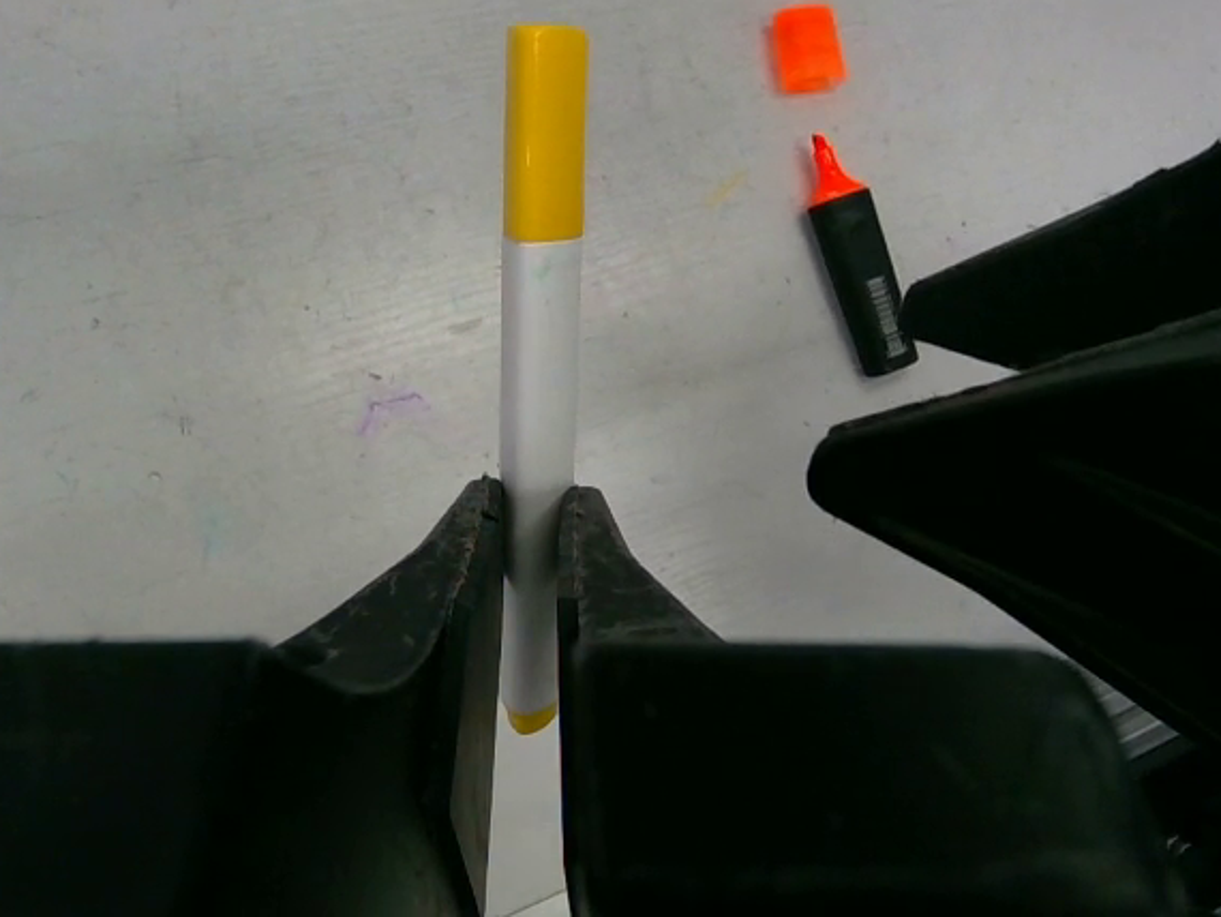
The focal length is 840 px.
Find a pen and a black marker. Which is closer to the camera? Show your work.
Pen: at (538, 380), depth ~ 13.2 cm
Black marker: at (862, 258), depth ~ 33.3 cm
Depths: 13.2 < 33.3
Answer: pen
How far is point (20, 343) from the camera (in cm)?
27.8
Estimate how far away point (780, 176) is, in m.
0.344
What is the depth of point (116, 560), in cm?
28.1
